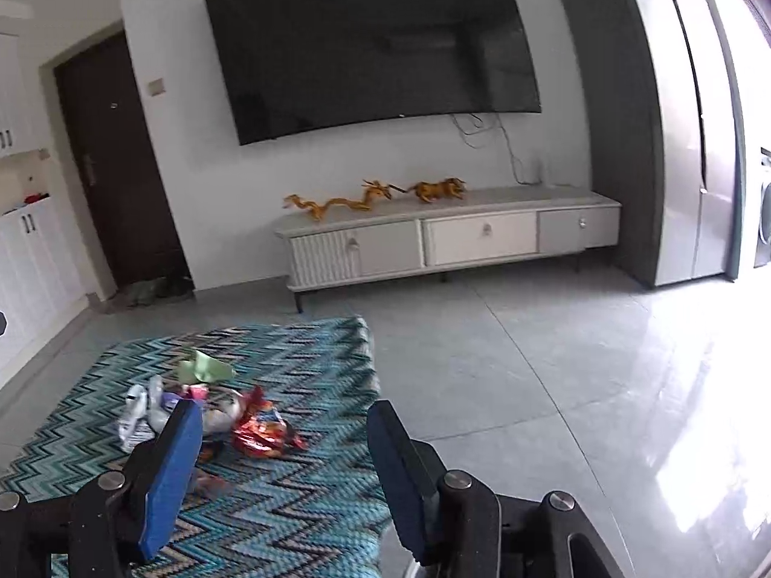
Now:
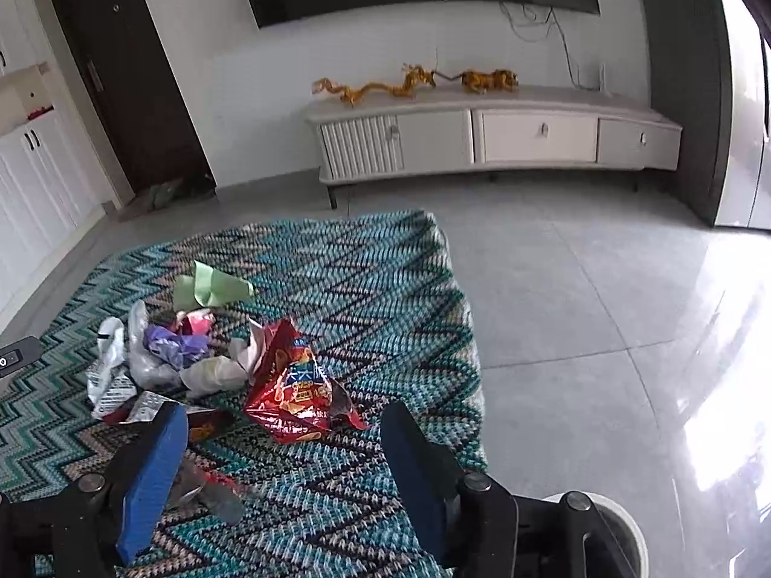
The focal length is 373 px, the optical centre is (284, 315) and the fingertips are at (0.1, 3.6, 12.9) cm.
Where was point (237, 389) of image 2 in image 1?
[226, 431]
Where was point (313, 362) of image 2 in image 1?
[274, 410]
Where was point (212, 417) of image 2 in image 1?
[210, 445]
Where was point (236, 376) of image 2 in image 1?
[226, 422]
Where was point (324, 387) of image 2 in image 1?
[281, 425]
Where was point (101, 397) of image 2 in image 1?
[129, 437]
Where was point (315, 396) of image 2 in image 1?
[275, 430]
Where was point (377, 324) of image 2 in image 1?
[317, 393]
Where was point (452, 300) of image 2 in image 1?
[366, 375]
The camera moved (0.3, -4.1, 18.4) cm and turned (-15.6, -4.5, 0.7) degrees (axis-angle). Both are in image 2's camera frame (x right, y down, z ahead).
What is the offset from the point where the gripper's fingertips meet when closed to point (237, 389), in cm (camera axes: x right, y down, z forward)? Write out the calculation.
Same point in image 1: (226, 431)
Lens distortion: too large to triangulate
Depth ≈ 30.5 cm
Right of the camera ≈ -3.9 cm
Down from the camera ≈ 6.2 cm
From the fingertips = (right, down, depth) − fingertips = (-3.9, 6.2, 30.5) − (0.1, 3.6, 12.9) = (-4.0, 2.6, 17.6) cm
Would closing now pinch that exact spot? no
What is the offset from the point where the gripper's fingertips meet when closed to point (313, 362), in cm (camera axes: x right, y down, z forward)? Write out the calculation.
Same point in image 1: (274, 410)
Lens distortion: too large to triangulate
Depth ≈ 26.0 cm
Right of the camera = (x − centre x) × depth ÷ focal length = (313 − 284) × 26.0 ÷ 373 = 2.0 cm
Down from the camera = (y − centre y) × depth ÷ focal length = (362 − 315) × 26.0 ÷ 373 = 3.3 cm
From the fingertips = (right, down, depth) − fingertips = (2.0, 3.3, 26.0) − (0.1, 3.6, 12.9) = (1.9, -0.3, 13.1) cm
Would closing now pinch that exact spot? no
